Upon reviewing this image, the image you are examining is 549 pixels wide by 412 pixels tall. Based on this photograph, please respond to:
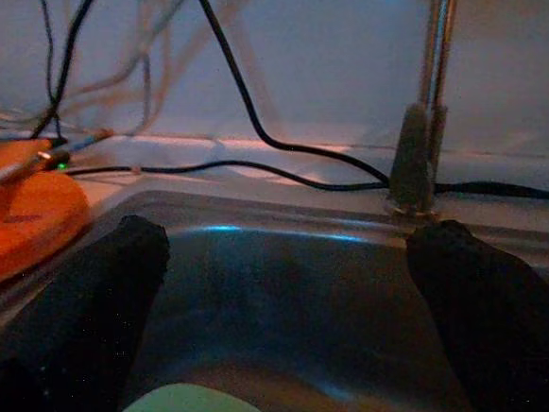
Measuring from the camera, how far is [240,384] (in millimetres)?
354

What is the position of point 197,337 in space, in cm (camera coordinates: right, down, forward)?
(-7.2, 12.3, 34.6)

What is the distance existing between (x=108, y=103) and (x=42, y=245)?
20.2 centimetres

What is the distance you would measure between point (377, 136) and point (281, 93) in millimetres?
98

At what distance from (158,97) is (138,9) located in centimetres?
8.5

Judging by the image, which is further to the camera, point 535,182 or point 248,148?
point 248,148

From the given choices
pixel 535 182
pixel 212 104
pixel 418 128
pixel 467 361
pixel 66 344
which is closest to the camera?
pixel 66 344

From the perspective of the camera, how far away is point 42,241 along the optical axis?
0.277m

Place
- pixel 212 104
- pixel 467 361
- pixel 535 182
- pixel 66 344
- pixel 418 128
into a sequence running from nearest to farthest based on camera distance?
pixel 66 344 → pixel 467 361 → pixel 418 128 → pixel 535 182 → pixel 212 104

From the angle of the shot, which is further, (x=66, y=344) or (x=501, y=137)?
(x=501, y=137)

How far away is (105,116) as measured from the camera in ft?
1.396

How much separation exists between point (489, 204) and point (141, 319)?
12.70 inches

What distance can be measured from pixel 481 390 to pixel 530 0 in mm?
305

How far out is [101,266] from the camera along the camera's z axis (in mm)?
71

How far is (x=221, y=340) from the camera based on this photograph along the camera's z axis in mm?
352

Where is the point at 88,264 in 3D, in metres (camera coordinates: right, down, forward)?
(-0.036, 0.011, 0.072)

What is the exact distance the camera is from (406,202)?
0.977 feet

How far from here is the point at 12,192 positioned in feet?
0.878

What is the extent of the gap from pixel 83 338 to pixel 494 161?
1.152ft

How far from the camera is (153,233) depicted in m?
0.093

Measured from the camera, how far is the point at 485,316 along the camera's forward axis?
7.4 cm

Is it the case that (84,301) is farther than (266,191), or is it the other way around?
(266,191)

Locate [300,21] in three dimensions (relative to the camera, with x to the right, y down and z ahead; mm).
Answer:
(22, -157, 319)
